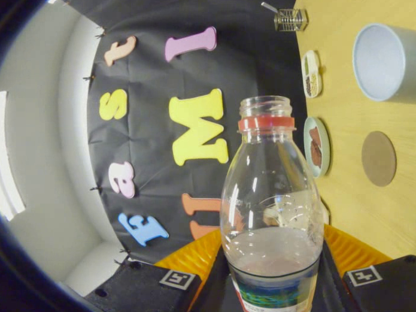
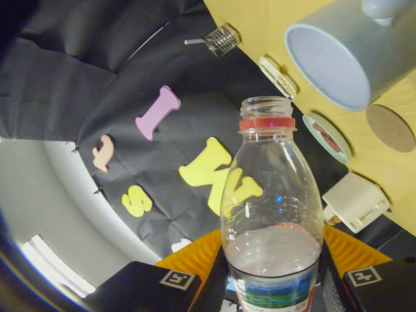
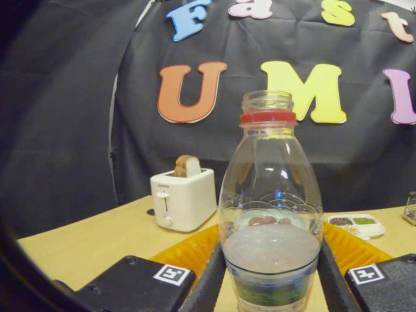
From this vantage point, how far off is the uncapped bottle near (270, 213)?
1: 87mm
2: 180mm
1
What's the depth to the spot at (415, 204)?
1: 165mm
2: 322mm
2
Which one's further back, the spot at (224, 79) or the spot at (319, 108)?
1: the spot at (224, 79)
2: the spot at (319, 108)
1
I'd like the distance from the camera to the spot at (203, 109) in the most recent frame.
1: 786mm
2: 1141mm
1
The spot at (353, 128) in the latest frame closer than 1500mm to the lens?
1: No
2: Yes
2
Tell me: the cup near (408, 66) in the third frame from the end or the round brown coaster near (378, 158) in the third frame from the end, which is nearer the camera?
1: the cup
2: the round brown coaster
1
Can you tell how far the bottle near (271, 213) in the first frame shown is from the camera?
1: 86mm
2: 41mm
1
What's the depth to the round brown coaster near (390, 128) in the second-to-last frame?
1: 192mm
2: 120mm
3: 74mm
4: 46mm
1
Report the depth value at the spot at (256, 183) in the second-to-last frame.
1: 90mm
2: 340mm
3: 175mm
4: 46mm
1
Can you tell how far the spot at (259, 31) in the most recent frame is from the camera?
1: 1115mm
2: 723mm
2
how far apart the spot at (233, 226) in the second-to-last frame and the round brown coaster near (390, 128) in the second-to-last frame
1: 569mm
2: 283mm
2
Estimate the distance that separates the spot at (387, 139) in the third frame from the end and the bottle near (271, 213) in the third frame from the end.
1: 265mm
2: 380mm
1
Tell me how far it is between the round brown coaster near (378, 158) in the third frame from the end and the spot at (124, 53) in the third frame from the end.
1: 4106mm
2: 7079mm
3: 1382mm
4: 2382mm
3
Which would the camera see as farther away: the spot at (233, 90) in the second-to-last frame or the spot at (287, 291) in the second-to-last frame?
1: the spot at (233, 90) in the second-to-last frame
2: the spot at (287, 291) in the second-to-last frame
1
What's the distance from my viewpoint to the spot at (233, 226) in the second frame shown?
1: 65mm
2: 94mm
2
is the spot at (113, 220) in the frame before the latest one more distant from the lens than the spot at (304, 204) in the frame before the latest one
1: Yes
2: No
1
